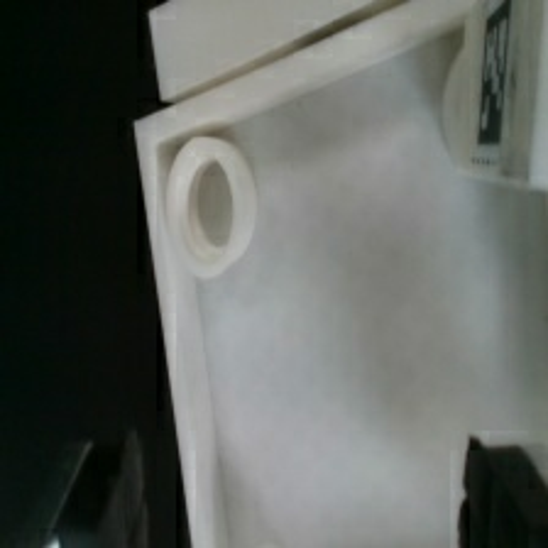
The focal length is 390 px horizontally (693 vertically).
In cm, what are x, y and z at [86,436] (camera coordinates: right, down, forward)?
(-10.4, 5.1, 21.1)

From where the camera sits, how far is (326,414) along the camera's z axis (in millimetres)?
180

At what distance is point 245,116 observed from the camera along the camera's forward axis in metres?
0.172

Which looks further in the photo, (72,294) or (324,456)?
(72,294)

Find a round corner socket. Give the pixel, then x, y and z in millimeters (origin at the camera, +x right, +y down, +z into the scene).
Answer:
(211, 196), at (-31, -19, 182)

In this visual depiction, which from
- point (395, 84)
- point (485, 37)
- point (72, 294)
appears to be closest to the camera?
point (485, 37)

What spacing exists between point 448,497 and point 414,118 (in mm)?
95

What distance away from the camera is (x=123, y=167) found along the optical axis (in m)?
0.191

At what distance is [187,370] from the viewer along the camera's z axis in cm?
17.2

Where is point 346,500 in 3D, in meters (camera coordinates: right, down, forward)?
(0.032, 0.061, 0.182)

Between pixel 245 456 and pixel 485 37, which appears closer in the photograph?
pixel 485 37

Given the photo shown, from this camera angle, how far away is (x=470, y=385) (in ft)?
0.543

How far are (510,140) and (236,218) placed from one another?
0.099 metres

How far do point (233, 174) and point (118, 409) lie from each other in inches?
4.13

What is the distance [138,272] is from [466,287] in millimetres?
153

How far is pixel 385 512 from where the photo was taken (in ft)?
0.586

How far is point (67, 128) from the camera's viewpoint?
195 millimetres

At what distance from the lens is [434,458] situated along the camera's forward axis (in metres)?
0.172
